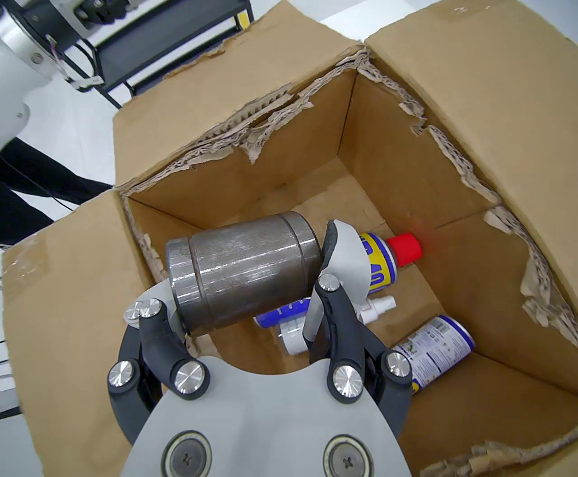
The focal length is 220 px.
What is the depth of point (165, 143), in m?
0.174
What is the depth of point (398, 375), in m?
0.067
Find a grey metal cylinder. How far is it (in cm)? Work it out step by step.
Position in the image: (229, 273)
Opposite edges: (172, 291), (319, 249)
Size in pixels = sqrt((319 - 172)^2 + (291 - 249)^2) = 153 px
Real size ≈ 6.9 cm
Distance = focal length * real size / size in pixels = 220 * 6.9 / 153 = 9.9 cm
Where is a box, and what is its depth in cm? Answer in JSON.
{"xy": [440, 129], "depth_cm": 13.3}
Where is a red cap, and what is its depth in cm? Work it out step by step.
Position in the image: (406, 247)
Opposite edges: (399, 235), (412, 262)
Size in pixels = sqrt((412 - 399)^2 + (262 - 235)^2) = 30 px
Real size ≈ 3.2 cm
Distance = focal length * real size / size in pixels = 220 * 3.2 / 30 = 23.5 cm
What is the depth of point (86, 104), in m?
1.389
